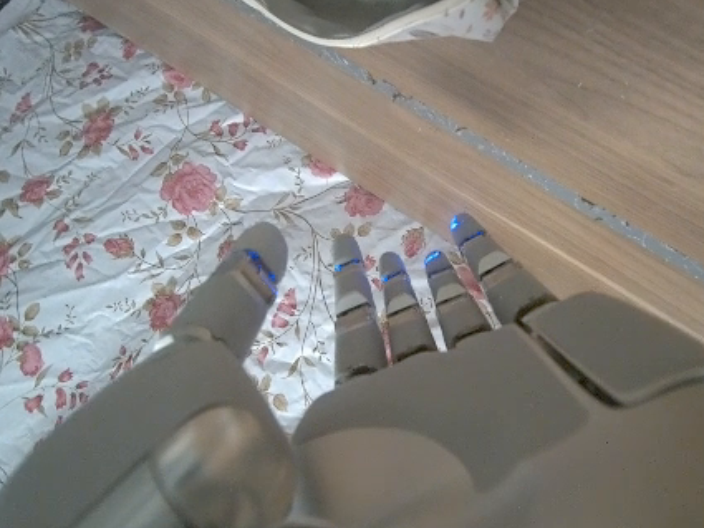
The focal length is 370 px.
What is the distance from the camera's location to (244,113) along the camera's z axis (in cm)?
62.4

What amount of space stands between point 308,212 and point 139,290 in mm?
269

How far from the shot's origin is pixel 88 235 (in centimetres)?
61.7

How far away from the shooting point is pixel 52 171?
0.659 meters

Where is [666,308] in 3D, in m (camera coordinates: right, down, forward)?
(0.293, 0.038, 0.307)

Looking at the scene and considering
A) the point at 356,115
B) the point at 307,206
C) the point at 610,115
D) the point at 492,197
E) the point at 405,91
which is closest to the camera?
the point at 610,115

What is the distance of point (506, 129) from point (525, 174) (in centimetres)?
4.5

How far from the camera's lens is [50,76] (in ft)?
2.306

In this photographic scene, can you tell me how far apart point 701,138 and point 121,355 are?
26.20 inches

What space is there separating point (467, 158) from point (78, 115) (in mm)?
665

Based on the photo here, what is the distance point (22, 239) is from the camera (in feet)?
2.094

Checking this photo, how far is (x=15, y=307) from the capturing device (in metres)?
0.606

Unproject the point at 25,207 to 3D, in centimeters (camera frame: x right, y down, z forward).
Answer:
(-49.7, -8.0, 65.2)

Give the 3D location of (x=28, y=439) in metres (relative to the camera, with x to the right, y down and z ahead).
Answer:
(-0.435, 0.221, 0.574)

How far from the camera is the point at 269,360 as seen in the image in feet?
1.719

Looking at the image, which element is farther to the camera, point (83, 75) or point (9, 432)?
point (83, 75)

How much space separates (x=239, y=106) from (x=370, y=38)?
470mm

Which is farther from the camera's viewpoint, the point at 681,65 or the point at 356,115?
the point at 356,115

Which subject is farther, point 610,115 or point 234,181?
point 234,181

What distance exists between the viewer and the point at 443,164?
35.0cm

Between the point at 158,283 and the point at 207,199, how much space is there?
13.5cm

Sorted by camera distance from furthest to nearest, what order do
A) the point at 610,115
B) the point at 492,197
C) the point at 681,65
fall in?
the point at 492,197 > the point at 610,115 > the point at 681,65

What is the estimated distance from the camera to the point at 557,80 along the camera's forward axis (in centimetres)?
19.0
